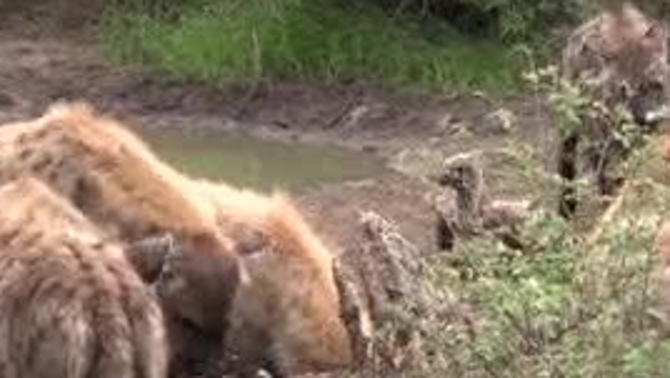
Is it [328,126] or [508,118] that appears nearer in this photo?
[508,118]

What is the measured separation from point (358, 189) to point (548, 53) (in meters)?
4.28

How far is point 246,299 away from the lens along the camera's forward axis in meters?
15.5

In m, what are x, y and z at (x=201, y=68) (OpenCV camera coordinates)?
(-0.61, -0.54, 27.78)

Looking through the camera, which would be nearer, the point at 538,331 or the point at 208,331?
the point at 538,331

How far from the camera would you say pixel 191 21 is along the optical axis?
1129 inches

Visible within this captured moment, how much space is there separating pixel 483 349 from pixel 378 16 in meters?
17.8

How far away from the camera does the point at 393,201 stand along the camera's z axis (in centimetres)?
2181

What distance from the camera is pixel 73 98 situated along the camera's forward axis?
90.5ft

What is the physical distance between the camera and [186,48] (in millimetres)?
28171

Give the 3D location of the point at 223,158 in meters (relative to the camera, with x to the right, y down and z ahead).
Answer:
(-0.45, -0.12, 24.97)

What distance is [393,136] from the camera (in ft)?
84.9

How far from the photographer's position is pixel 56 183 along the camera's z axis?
1509 centimetres

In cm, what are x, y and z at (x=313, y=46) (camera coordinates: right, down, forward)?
(-10, -64, 2776)

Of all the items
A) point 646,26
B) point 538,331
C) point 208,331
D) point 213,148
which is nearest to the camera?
point 538,331

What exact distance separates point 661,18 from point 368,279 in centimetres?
1402

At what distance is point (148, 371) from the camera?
1245 cm

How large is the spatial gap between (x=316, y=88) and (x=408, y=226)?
675 centimetres

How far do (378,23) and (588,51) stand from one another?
10.00m

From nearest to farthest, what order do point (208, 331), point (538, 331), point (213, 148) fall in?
point (538, 331) < point (208, 331) < point (213, 148)

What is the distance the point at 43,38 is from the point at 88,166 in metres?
14.3

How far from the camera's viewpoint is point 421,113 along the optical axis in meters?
26.4

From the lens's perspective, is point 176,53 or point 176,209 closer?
point 176,209
